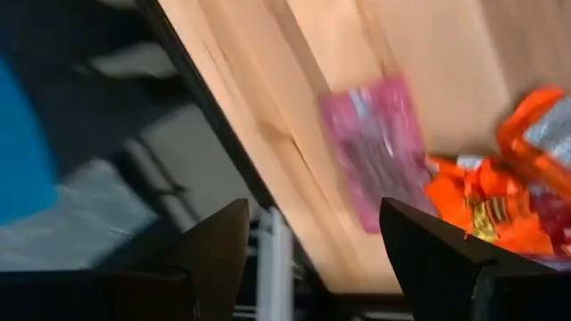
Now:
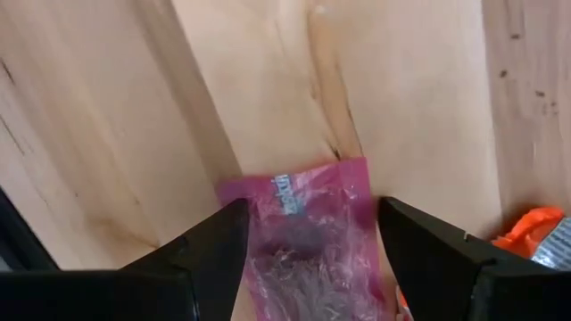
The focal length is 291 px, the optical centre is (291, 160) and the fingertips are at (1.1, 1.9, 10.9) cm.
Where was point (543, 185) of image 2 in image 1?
[542, 75]
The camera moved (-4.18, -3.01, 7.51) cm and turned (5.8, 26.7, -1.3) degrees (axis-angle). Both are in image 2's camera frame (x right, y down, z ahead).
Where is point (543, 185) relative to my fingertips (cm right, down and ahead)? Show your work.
Same point in image 1: (542, 75)
Lens distortion: small
Without the rotation = (542, 75) rotated by (-5.8, -26.7, 1.3) degrees = (362, 124)
Disparity in x = 362 - 543 = -181 px
Pixels from centre = 362 - 291 = 71 px
Depth = (focal length * move right - pixels from centre * move ahead) / disparity = (291 * (-4.18) - 71 * 7.51) / (-181) = (-1216.38 - 533.21) / (-181) = -1749.59 / (-181) = 9.7 cm
Right of the camera = (x - centre x) * depth / focal length = (543 - 291) * 9.7 / 291 = 8.4 cm
Down from the camera = (y - centre y) * depth / focal length = (185 - 160) * 9.7 / 291 = 0.8 cm
From the fingertips = (right, down, depth) - fingertips = (8.4, 0.8, 9.7) - (1.1, 1.9, 10.9) = (7.3, -1.1, -1.2) cm
Between the fingers? no
